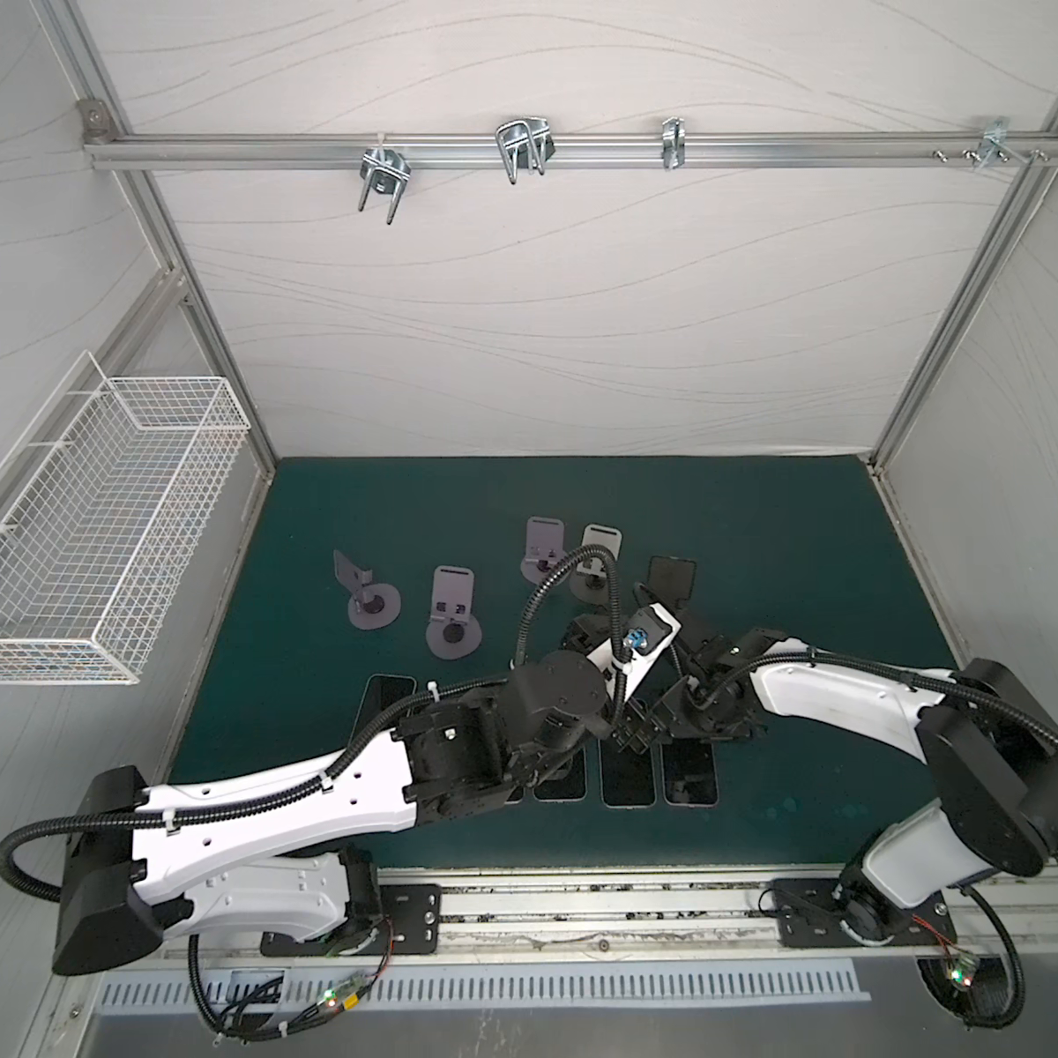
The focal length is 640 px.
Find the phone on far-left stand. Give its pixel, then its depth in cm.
(570, 786), 84.2 cm
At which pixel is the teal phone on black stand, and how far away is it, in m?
(625, 786), 0.850 m
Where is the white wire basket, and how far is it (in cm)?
(79, 560), 69.8 cm
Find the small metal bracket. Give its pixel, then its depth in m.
(674, 147), 0.800 m
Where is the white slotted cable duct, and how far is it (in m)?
(357, 990), 0.697 m
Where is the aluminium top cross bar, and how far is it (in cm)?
(960, 148), 81.6 cm
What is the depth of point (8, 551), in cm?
63.1
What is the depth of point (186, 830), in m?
0.42
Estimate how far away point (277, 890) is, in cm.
56.4
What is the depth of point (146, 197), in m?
0.86
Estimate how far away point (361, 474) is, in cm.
122.2
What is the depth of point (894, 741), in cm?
52.1
